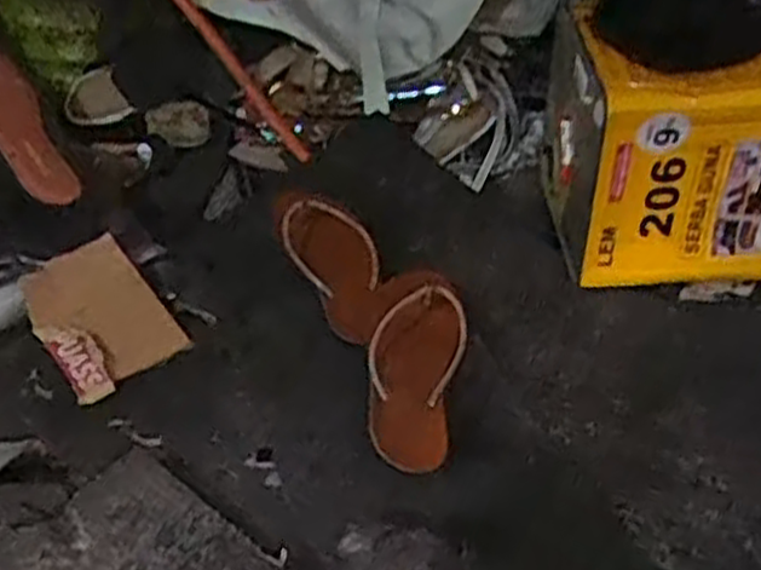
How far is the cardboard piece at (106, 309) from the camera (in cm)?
90.4
